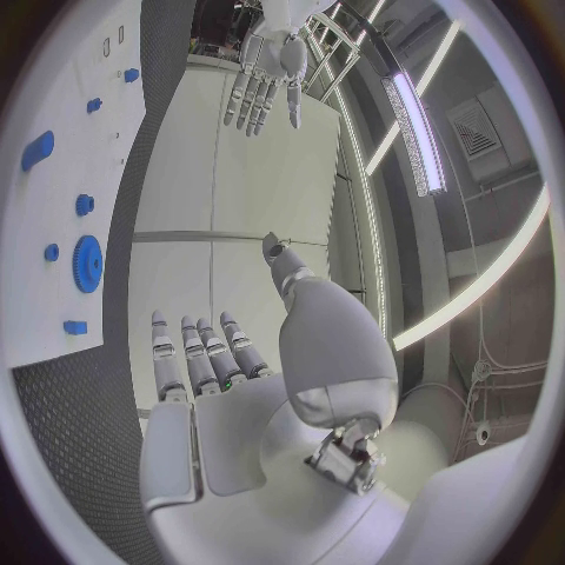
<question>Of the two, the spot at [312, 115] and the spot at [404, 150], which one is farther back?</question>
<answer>The spot at [404, 150]</answer>
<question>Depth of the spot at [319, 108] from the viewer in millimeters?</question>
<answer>About 942 mm</answer>
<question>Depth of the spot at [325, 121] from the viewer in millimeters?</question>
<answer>About 995 mm</answer>
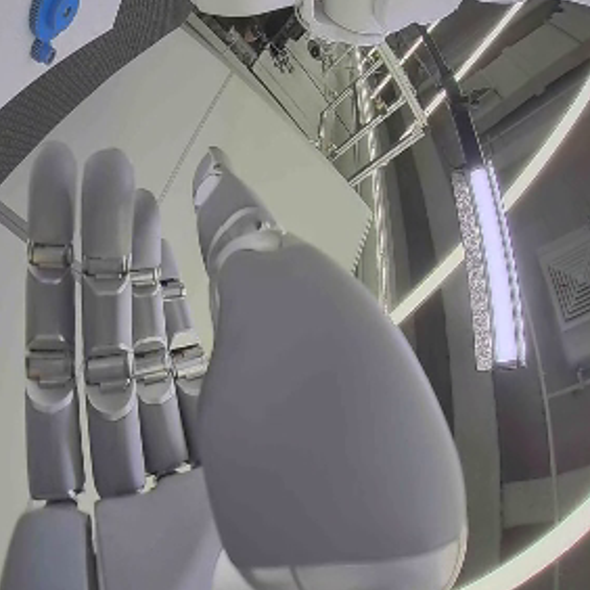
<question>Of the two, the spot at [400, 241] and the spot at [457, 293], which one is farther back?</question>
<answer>The spot at [400, 241]</answer>
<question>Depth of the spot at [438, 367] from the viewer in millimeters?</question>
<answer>About 2089 mm</answer>
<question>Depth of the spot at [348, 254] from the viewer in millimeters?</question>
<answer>About 1449 mm</answer>
